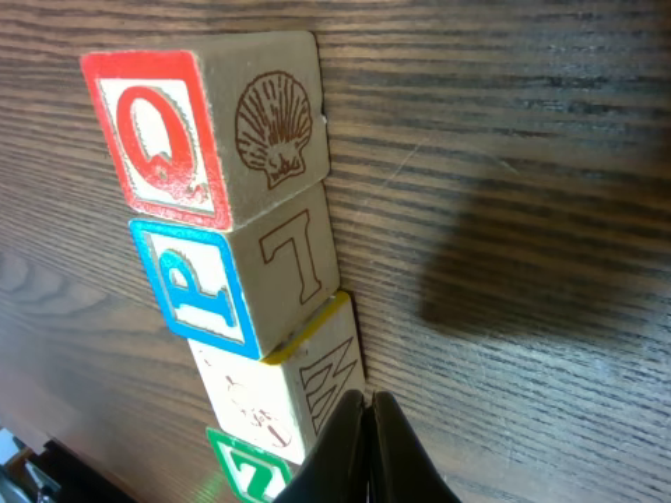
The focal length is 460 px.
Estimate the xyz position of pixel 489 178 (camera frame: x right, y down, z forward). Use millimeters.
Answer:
(28, -13, 80)

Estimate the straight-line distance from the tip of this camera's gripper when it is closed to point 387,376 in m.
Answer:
0.027

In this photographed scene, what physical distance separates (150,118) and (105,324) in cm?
16.0

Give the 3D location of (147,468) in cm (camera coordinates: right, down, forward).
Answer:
(-11.3, 13.2, 28.2)

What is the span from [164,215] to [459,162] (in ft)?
0.186

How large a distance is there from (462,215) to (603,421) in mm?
52

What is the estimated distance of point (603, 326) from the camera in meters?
0.081

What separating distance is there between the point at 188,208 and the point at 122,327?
0.141 m

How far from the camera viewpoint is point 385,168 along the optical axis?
9.2 cm

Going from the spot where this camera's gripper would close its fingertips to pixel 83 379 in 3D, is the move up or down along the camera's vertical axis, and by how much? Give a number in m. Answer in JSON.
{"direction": "down", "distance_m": 0.038}

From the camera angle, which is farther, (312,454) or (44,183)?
(44,183)

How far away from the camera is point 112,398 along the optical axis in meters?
0.255

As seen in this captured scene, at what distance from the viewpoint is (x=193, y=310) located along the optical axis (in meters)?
0.099

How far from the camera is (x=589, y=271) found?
0.078 m

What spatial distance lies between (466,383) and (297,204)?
0.058 meters

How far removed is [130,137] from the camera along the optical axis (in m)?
0.083

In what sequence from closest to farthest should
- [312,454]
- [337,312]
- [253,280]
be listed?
1. [312,454]
2. [253,280]
3. [337,312]

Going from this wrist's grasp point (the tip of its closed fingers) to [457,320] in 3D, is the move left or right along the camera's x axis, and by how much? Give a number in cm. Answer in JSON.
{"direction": "right", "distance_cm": 2.1}

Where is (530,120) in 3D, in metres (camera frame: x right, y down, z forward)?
(0.032, -0.021, 0.072)

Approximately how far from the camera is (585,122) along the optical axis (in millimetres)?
68

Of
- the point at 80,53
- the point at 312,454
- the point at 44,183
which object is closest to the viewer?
the point at 312,454

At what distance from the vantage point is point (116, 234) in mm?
166

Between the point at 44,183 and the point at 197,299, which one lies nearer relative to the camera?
the point at 197,299

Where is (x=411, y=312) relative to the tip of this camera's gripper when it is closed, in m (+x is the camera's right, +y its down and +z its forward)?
(0.012, -0.020, 0.011)

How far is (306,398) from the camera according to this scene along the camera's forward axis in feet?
0.349

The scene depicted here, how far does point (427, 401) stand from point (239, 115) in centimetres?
8.4
